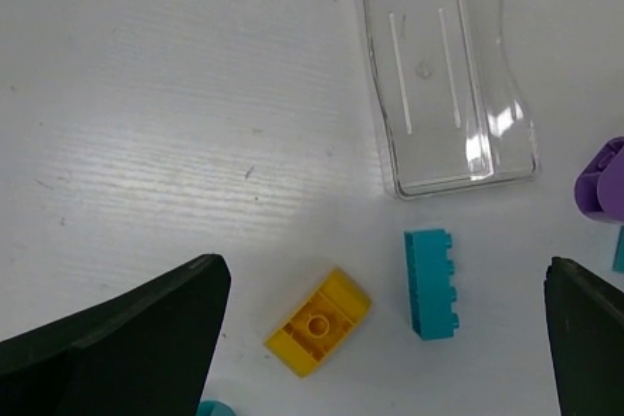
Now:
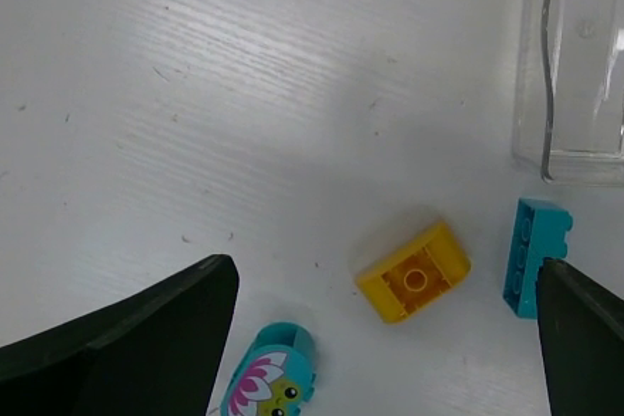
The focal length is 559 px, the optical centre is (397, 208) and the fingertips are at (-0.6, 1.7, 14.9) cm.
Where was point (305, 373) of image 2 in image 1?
out of view
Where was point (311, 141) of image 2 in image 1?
[195, 217]
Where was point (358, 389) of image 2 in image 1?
out of view
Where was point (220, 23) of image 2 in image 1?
[95, 128]
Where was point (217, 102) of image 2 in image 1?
[101, 199]
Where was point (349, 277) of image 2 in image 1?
[257, 340]
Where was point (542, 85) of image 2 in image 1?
[381, 118]
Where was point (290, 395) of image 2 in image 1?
out of view
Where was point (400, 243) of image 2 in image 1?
[299, 296]
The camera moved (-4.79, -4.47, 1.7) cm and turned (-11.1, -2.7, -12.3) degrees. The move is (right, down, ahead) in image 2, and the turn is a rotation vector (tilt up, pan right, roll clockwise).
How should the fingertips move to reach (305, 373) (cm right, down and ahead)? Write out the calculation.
In image 1: out of view, so can't triangulate
Depth by eye ≈ 30.9 cm
Right of the camera = (x - centre x) * depth / focal length = (305 - 397) * 30.9 / 559 = -5.1 cm
Down from the camera = (y - centre y) * depth / focal length = (373 - 208) * 30.9 / 559 = 9.1 cm
Offset = (right, down, depth) - fingertips = (-5.1, 9.1, 30.9) - (-0.6, 1.7, 14.9) = (-4.5, 7.4, 16.0) cm
Between the fingers? no
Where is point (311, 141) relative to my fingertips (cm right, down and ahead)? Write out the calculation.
In image 1: (195, 217)
Lens distortion: small
Without the rotation = (195, 217) rotated by (11.1, 2.7, 12.3) degrees = (234, 68)
Disparity in x = 234 - 311 = -77 px
Pixels from centre = 234 - 397 = -163 px
Depth = (focal length * move right - pixels from centre * move ahead) / disparity = (559 * (-4.79) - (-163) * 1.7) / (-77) = (-2677.61 - (-277.1)) / (-77) = -2400.51 / (-77) = 31.2 cm
Right of the camera = (x - centre x) * depth / focal length = (311 - 397) * 31.2 / 559 = -4.8 cm
Down from the camera = (y - centre y) * depth / focal length = (141 - 208) * 31.2 / 559 = -3.7 cm
Offset = (right, down, depth) - fingertips = (-4.8, -3.7, 31.2) - (-0.6, 1.7, 14.9) = (-4.2, -5.4, 16.3) cm
Between the fingers? no
